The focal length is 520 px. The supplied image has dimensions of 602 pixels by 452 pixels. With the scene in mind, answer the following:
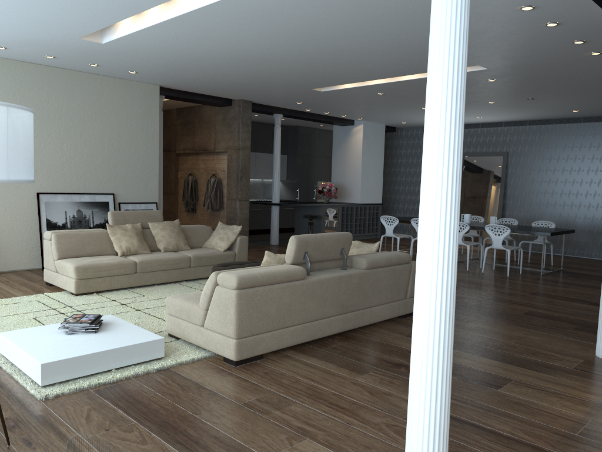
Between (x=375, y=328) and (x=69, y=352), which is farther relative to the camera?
(x=375, y=328)

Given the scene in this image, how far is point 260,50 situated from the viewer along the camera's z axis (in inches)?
251

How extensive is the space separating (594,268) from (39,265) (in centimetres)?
952

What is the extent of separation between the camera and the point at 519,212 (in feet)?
39.8

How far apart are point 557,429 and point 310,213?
31.6 ft

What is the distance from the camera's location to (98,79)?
8.19 m

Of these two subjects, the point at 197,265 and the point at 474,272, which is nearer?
the point at 197,265

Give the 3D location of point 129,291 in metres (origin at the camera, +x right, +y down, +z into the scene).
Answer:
(-2.10, 0.79, 6.38)

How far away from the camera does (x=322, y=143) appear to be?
50.1 feet

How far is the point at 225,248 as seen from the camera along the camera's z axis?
24.6ft

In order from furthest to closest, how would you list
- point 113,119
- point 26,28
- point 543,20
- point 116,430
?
point 113,119
point 26,28
point 543,20
point 116,430

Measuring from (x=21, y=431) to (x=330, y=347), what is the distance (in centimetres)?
242

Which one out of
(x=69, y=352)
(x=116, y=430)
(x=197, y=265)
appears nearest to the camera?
(x=116, y=430)

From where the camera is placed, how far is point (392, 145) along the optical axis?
14.5m

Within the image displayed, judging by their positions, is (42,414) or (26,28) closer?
(42,414)

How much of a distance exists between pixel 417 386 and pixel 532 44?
189 inches

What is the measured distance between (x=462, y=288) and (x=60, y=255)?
5314 mm

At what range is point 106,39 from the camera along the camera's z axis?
6204 millimetres

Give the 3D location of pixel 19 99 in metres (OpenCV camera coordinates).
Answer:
(-4.01, -1.79, 7.41)

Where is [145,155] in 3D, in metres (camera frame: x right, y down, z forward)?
(-2.64, -1.19, 8.86)

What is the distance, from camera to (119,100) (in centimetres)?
845

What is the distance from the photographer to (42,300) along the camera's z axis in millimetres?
5760

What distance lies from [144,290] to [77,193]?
2.62 meters
